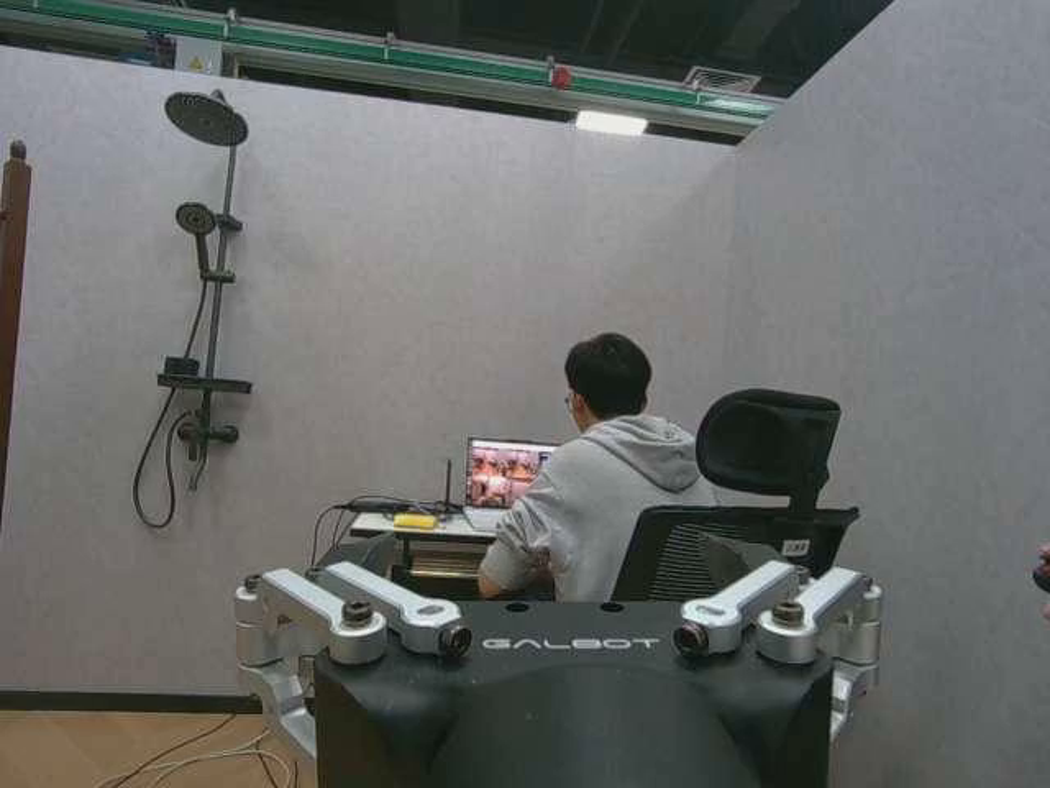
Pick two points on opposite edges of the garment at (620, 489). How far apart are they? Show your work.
Real size ≈ 48.2 cm
Edges: (508, 590), (685, 432)
Apparent size = sqrt((685 - 508)^2 + (590 - 432)^2) = 237 px
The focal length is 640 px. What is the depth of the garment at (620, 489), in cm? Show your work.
Distance from the camera = focal length * real size / apparent size = 640 * 48.2 / 237 = 130.2 cm
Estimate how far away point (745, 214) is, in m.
2.295
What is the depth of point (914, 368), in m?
1.416
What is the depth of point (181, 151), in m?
2.163
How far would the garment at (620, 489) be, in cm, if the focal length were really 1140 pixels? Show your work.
Distance from the camera = focal length * real size / apparent size = 1140 * 48.2 / 237 = 231.8 cm
